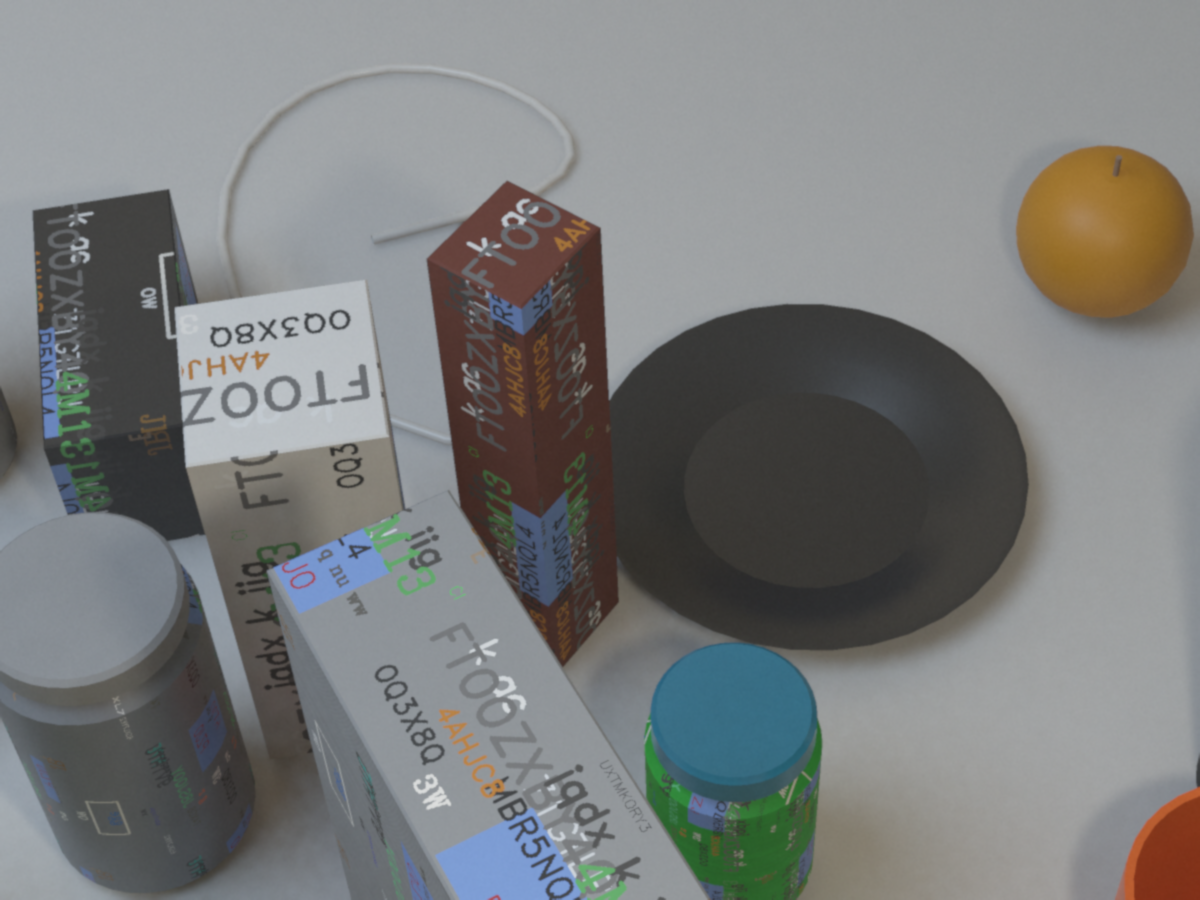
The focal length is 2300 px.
Comparing the jar at pixel [737, 769] and the spot at [221, 165], the smaller distance from the camera belongs to the jar at pixel [737, 769].
Seen from the camera, the box at pixel [532, 404] lies at a depth of 77.1 centimeters.
Between the spot at [370, 419] and the plate at pixel [813, 477], the greater distance from the camera belongs to the plate at pixel [813, 477].
The distance between the lens and the spot at [2, 96] is 112.1 centimeters.
The distance from the camera to the spot at [520, 591] is 87.0 centimeters.
Out of the spot at [1083, 600] and the spot at [1166, 113], the one further from the camera is the spot at [1166, 113].
